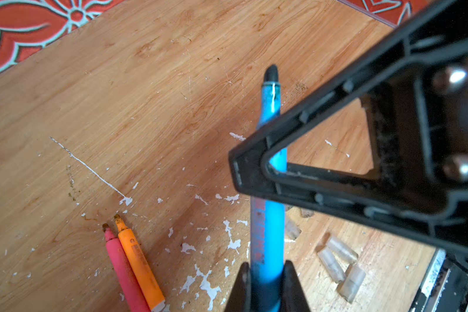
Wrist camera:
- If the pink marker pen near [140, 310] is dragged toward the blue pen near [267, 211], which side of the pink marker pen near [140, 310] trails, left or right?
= left
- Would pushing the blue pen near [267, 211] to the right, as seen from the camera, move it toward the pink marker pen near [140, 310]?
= no
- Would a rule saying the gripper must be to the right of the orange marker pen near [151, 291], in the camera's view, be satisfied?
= yes
